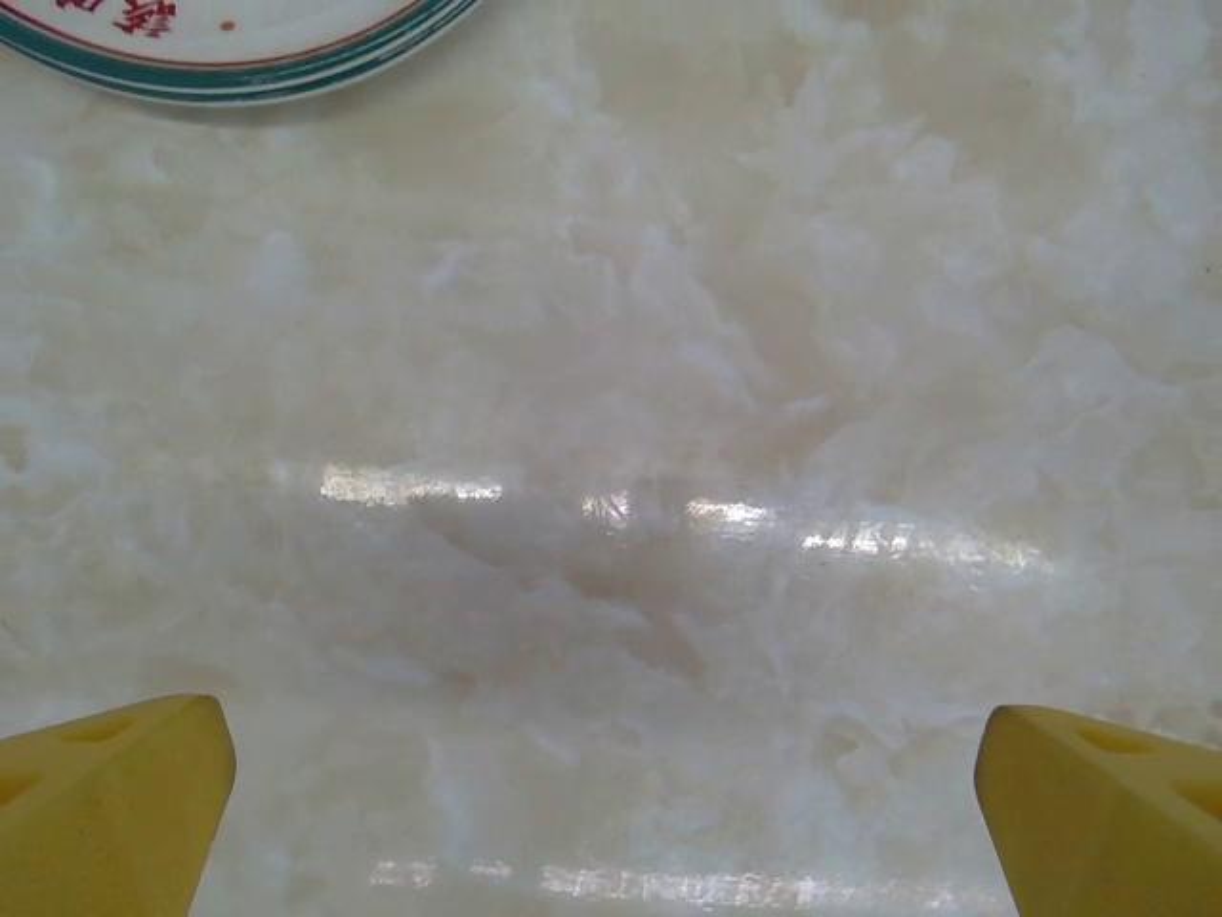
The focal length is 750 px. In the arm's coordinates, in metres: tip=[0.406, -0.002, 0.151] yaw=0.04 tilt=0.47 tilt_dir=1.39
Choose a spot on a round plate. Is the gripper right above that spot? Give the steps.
Round plate: at (210, 42)
Spot straight below the gripper: (555, 578)
Gap right in the picture ≈ -0.093 m
Gap up in the picture ≈ 0.147 m
Picture right, in the arm's axes = (cos(yaw), sin(yaw)) = (cos(0.04), sin(0.04)) = (0.999, 0.040)
Picture up, in the arm's axes = (-sin(yaw), cos(yaw)) = (-0.040, 0.999)
Move = gap right * picture right + gap up * picture up = -0.093 * (0.999, 0.040) + 0.147 * (-0.040, 0.999) = (-0.099, 0.143) m
New position = tip + move = (0.406, -0.002) + (-0.099, 0.143) = (0.307, 0.141) m
Distance to move = sqrt((-0.099)^2 + 0.143^2) = 0.174 m
Lined up (within 0.02 m)? 0.174 >= 0.02, so no
